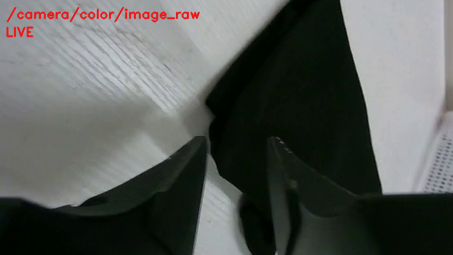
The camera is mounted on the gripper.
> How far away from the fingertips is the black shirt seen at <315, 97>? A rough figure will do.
5 inches
